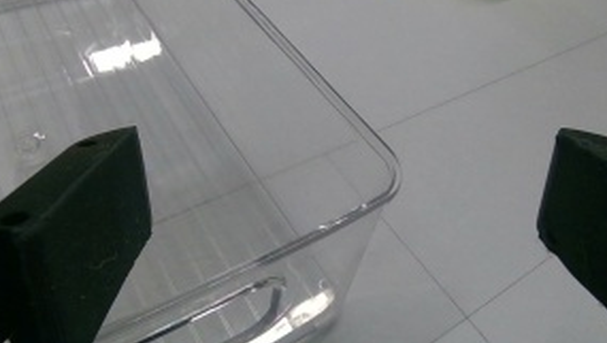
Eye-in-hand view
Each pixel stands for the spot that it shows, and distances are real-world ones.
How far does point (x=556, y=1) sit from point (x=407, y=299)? 27.5 cm
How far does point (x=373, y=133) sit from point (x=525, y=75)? 11.8 cm
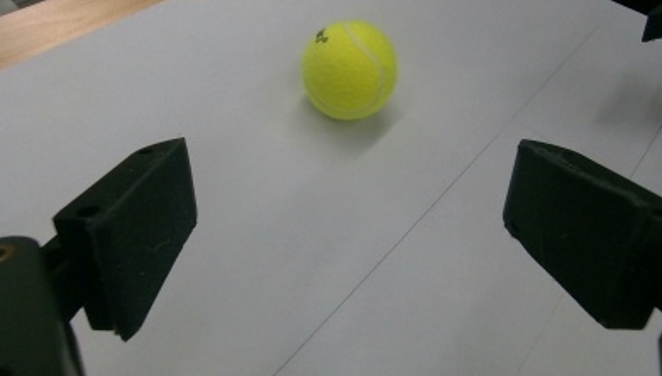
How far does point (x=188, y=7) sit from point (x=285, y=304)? 28.0 cm
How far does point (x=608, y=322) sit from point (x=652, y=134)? 32.6 cm
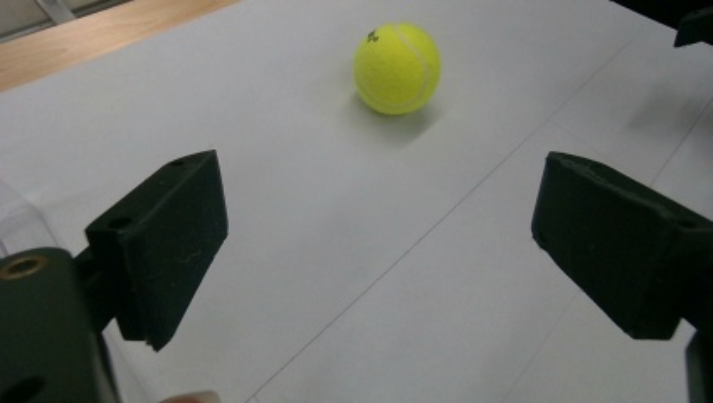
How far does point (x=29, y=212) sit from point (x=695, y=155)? 49.9 cm
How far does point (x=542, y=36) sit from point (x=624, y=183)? 38.4 cm
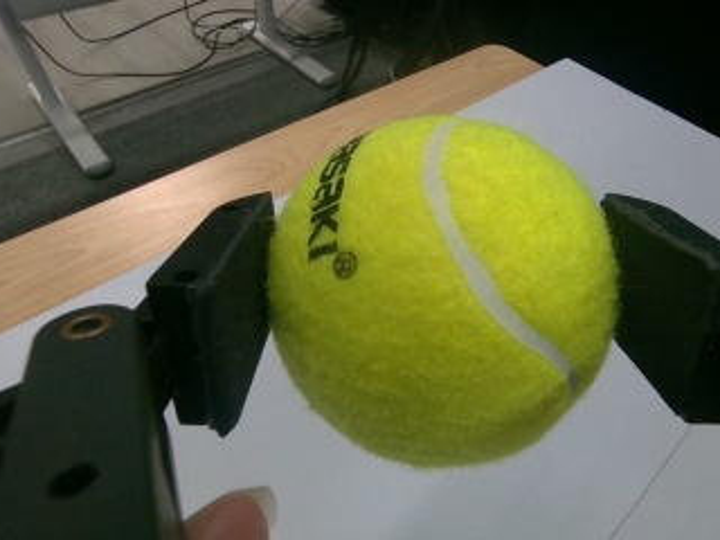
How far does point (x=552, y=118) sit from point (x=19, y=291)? 46.1 cm
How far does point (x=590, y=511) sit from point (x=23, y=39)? 183.1 cm
